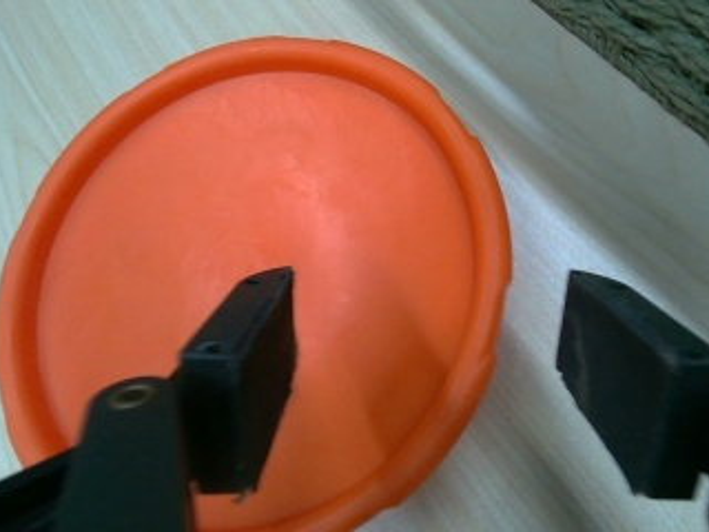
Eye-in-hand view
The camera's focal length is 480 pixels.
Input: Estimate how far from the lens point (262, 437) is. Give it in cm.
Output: 7.8 centimetres.
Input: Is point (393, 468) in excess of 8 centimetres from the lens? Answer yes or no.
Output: Yes.
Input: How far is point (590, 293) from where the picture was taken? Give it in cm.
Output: 8.3 centimetres.
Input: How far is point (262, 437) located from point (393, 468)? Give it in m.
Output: 0.043 metres.
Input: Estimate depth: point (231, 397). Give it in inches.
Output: 2.7 inches.
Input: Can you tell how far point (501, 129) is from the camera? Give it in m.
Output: 0.149 metres.
